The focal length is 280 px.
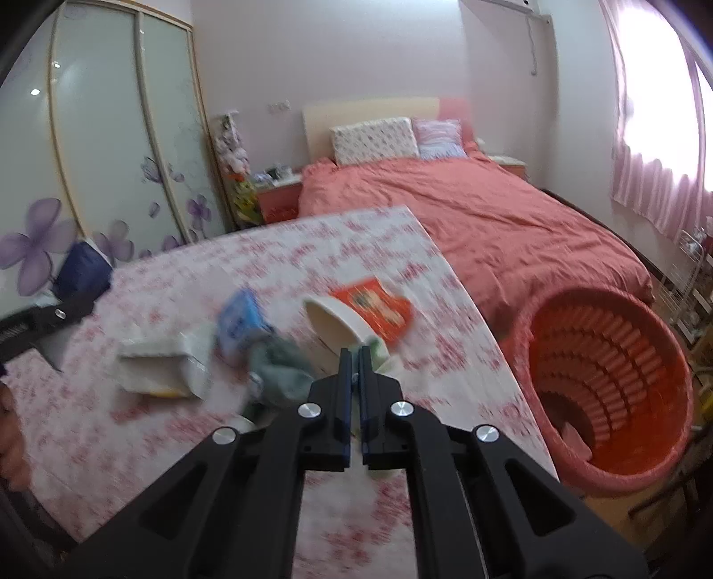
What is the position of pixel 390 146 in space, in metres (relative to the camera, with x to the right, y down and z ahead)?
(0.279, -1.148, 1.946)

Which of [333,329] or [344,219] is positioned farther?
[344,219]

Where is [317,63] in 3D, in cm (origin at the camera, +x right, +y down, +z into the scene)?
(-31.3, -192.9, 171.5)

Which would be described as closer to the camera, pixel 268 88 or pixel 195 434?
pixel 195 434

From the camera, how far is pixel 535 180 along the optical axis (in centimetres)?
245.2

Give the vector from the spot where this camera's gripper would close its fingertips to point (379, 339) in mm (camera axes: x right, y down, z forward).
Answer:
(17, 0, 75)

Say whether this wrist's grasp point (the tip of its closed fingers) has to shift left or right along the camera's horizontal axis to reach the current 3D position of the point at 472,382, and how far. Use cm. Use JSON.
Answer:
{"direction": "right", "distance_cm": 9.4}

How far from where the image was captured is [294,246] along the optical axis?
0.42 meters

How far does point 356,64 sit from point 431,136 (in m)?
0.93

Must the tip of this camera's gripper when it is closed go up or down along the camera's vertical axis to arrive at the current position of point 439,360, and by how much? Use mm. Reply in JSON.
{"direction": "down", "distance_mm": 23}

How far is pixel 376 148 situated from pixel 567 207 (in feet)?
4.78

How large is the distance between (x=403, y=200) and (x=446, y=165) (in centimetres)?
82.7

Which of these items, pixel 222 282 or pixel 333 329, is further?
pixel 222 282

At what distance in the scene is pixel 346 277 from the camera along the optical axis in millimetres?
338

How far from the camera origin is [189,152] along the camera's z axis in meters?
1.66

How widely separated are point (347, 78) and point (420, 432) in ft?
8.39

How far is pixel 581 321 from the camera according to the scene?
29.3cm

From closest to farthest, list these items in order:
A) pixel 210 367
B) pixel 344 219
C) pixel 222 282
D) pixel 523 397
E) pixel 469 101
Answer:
1. pixel 523 397
2. pixel 210 367
3. pixel 222 282
4. pixel 344 219
5. pixel 469 101

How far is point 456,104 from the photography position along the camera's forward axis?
1934mm

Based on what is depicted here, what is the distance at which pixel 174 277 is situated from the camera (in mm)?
410

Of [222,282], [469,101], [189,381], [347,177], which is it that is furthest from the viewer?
[469,101]

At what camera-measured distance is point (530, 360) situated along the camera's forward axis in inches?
8.36

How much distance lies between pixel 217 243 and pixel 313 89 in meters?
2.12

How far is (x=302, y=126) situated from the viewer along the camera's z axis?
6.724 feet

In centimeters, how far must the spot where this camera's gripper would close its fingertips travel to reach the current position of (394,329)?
10.4

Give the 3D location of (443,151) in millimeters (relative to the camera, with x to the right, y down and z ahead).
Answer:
(723, -1147, 1955)

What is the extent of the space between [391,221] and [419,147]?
75.63 inches
